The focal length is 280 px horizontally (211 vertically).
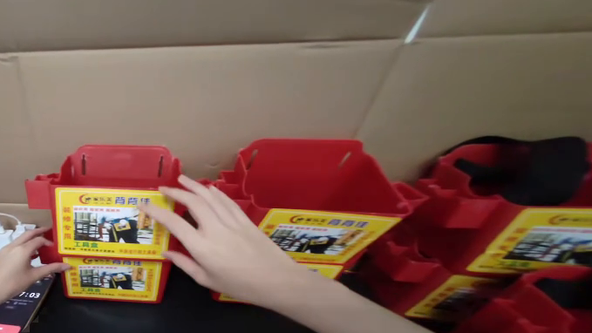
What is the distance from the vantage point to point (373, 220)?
370 millimetres

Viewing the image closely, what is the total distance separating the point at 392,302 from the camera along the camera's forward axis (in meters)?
0.490

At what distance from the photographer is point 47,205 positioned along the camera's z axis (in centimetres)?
22.3

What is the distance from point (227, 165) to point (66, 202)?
239mm

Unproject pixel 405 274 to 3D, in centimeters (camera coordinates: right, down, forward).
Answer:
(12.8, 18.3, 47.3)

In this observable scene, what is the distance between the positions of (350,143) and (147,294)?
1.154 ft

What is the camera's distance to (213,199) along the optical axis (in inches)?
9.72

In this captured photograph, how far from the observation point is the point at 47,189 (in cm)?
22.2

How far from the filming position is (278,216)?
0.326 metres

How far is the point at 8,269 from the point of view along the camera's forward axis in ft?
0.576

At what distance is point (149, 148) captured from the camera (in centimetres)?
35.2

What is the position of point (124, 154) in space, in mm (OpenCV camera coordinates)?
(-192, -34, 336)

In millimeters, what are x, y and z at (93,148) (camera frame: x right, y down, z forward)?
(-228, -46, 315)

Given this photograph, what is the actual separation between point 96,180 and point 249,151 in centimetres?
20.2

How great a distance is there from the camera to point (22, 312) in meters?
0.218
